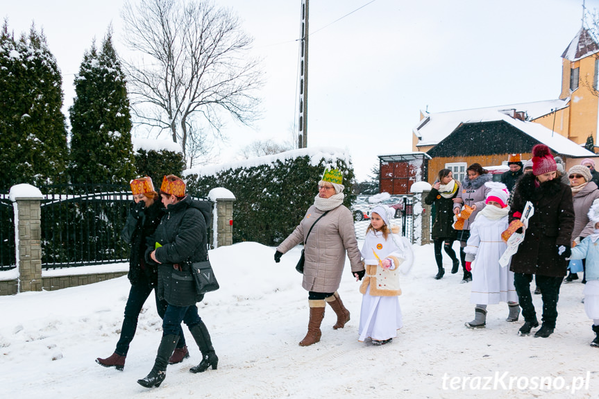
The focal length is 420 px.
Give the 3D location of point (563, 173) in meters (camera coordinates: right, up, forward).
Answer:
(3.50, 0.35, 5.50)

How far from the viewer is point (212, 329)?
5367 millimetres

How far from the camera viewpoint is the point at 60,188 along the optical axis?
23.5ft

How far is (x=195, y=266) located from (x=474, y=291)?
328 cm

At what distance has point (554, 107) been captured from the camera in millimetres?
40906

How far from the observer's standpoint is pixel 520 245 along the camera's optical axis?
15.2 feet

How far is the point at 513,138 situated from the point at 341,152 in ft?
76.9

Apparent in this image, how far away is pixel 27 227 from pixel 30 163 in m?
1.76

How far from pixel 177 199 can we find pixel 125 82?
22.4ft

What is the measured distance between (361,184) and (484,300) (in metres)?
45.6

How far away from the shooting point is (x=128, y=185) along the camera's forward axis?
8539mm

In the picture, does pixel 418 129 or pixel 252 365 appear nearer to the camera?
pixel 252 365

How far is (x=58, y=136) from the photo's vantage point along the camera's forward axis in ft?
27.4

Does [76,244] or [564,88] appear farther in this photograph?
[564,88]

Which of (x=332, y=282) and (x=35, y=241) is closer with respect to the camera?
(x=332, y=282)

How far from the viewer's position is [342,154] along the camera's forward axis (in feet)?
35.3

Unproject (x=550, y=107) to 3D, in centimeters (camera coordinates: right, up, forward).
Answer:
(2505, 921, 4144)

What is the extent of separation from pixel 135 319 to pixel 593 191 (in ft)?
19.5

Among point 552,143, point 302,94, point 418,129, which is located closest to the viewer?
point 302,94

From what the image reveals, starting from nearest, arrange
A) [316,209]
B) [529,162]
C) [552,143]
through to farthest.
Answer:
[316,209] < [529,162] < [552,143]

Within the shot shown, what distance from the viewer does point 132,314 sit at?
4.04m

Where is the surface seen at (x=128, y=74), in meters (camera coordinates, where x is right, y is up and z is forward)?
(-9.30, 6.77, 22.53)

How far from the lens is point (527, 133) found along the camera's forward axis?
28.7 meters
